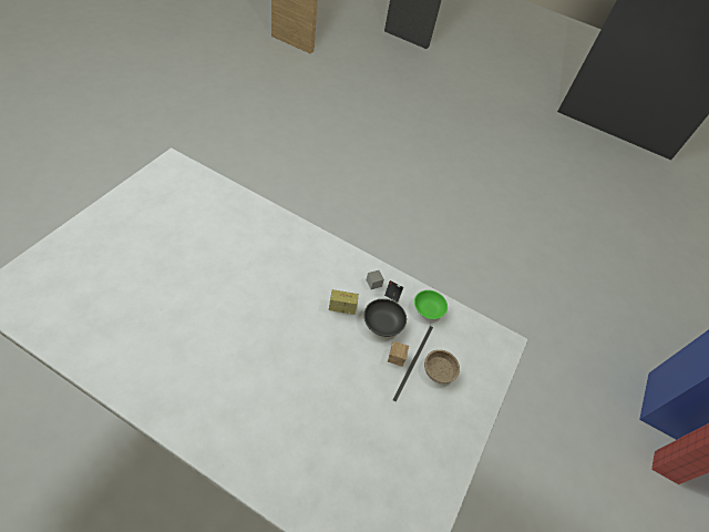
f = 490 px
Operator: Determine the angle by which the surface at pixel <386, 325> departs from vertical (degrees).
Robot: 89 degrees.
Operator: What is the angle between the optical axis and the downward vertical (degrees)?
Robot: 38 degrees.
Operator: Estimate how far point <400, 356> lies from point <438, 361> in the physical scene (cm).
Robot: 10.1 centimeters.
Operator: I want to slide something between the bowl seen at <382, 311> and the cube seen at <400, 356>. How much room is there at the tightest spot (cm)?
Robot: 1.8 centimeters.
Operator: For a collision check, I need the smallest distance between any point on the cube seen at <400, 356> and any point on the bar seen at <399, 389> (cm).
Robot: 1.3 centimeters.
